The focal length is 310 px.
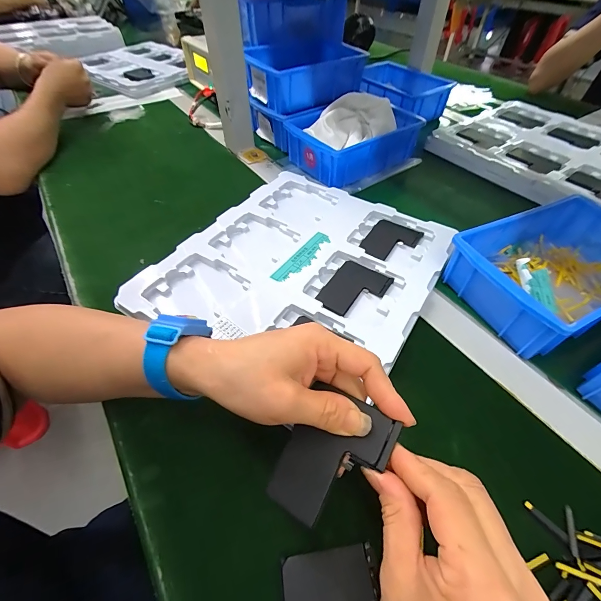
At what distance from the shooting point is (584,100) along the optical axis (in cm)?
78.0

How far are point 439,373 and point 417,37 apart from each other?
0.71m

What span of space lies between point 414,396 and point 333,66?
1.744 feet

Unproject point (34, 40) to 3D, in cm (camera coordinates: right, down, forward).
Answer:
(-89.6, -87.7, 104.9)

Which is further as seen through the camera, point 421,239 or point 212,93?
point 212,93

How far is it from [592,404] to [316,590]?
10.80 inches

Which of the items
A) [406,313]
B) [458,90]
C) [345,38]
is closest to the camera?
[406,313]

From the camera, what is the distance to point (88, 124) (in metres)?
0.66

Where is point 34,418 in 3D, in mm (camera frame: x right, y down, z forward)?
(-793, 352, 927)

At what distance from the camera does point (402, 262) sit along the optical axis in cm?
37.5

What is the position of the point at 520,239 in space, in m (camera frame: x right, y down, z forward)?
(0.271, -0.075, 0.384)

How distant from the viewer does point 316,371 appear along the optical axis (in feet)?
0.64

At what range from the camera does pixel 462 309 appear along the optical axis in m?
0.34

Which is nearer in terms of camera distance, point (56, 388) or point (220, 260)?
point (56, 388)

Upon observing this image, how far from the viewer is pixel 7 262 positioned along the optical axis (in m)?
0.69

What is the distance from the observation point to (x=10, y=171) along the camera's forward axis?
489 millimetres

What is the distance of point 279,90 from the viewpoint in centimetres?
49.0

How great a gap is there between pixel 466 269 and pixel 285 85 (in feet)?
1.28

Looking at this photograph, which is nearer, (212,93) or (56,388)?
(56,388)

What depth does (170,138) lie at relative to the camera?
60.4 cm

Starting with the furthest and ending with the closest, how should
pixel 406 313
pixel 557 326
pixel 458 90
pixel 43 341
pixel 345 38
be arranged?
pixel 458 90, pixel 345 38, pixel 406 313, pixel 557 326, pixel 43 341

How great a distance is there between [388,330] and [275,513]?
0.18 meters

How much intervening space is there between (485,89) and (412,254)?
65.8cm
